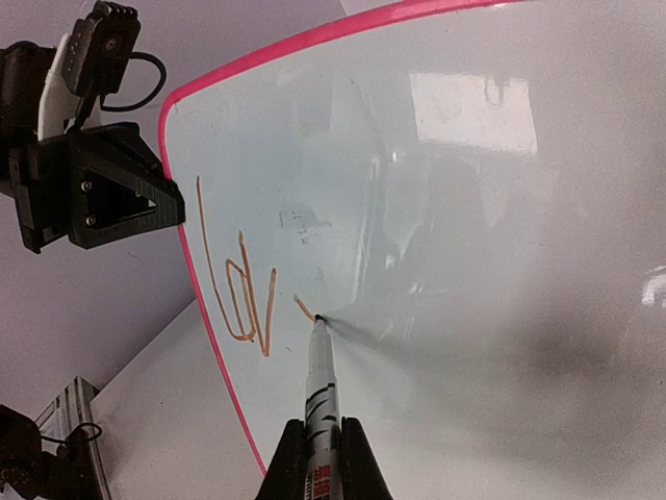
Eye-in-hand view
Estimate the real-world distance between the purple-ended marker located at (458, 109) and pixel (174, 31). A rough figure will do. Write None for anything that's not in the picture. None
